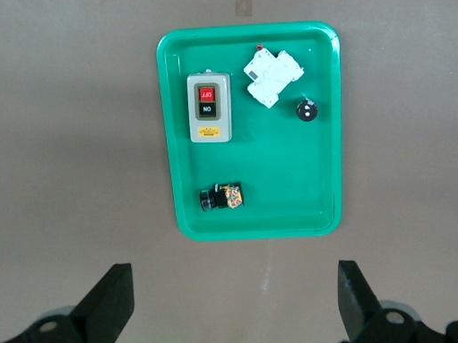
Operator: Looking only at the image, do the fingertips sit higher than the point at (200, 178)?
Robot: No.
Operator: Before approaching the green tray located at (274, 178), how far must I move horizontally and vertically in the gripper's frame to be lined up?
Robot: 3.5 centimeters to the right; 3.9 centimeters down.
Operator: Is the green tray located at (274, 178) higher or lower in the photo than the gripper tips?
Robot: Higher.
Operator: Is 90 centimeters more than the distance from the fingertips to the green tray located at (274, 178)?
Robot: Yes.
